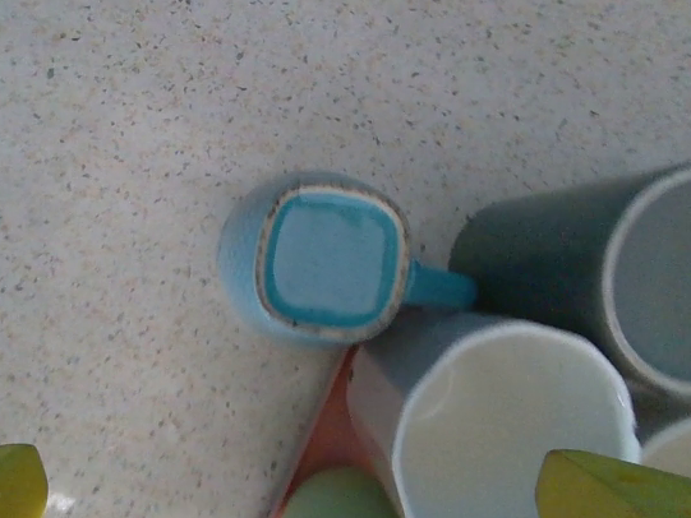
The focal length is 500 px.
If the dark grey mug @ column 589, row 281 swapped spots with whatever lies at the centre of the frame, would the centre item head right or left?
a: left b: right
b
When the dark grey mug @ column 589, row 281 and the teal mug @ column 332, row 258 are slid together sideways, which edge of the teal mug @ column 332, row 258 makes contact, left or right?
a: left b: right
b
